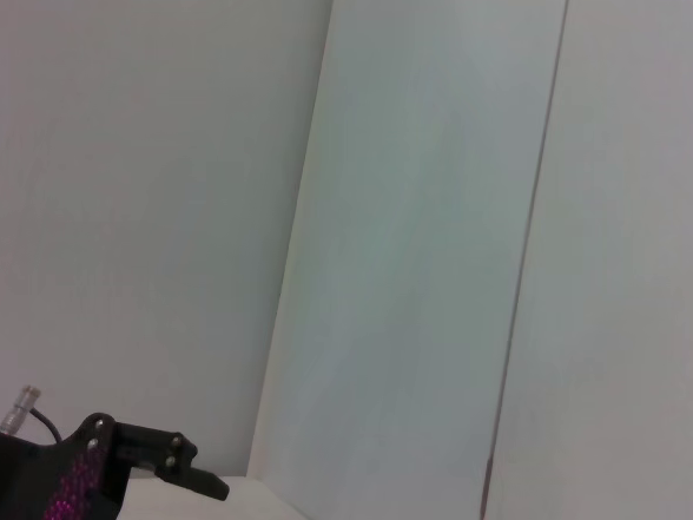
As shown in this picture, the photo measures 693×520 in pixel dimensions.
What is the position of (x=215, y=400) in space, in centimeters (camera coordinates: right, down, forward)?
(-16.3, 17.4, 89.2)

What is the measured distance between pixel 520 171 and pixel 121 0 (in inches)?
18.75

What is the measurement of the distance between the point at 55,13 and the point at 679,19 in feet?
1.96

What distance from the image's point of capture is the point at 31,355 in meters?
0.78

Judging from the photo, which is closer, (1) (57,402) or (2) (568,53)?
(2) (568,53)

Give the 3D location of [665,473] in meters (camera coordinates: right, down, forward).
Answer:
(0.209, 0.140, 0.469)

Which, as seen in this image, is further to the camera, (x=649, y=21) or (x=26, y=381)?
(x=26, y=381)

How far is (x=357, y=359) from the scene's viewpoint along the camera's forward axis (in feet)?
2.53

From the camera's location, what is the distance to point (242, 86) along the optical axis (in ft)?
2.87

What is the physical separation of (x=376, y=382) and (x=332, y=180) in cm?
26.2

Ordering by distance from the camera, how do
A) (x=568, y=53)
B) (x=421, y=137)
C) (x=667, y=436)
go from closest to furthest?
1. (x=667, y=436)
2. (x=568, y=53)
3. (x=421, y=137)

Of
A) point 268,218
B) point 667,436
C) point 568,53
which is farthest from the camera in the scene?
point 268,218

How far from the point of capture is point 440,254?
68.5cm

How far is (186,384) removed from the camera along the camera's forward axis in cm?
87.2

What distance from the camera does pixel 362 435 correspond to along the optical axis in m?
0.75

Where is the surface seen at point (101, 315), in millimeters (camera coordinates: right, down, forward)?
(-273, 62, 812)

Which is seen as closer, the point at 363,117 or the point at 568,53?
the point at 568,53

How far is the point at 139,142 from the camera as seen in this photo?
2.673ft

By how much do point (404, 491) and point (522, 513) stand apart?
0.15m

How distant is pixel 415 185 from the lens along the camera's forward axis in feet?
2.40

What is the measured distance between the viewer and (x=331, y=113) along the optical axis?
893 millimetres

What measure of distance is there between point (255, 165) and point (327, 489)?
39.6 cm

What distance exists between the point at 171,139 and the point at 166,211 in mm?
83
